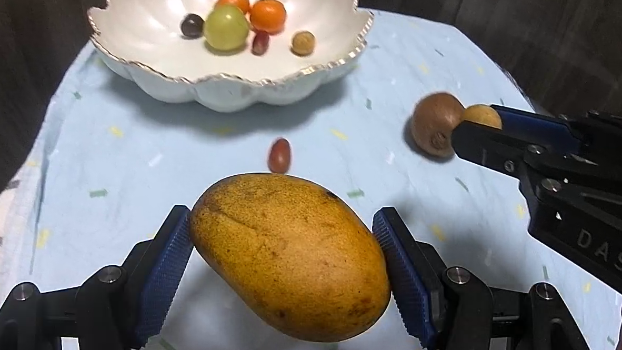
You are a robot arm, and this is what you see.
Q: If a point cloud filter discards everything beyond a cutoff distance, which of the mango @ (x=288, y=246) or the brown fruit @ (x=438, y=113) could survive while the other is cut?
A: the mango
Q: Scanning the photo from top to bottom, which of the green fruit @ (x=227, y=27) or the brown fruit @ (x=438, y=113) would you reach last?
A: the brown fruit
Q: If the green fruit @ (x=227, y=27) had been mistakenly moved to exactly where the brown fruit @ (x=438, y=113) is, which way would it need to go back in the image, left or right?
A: left
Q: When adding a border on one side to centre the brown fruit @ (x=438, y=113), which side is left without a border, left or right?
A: left
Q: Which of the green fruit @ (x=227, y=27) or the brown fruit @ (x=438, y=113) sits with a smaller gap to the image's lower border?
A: the brown fruit
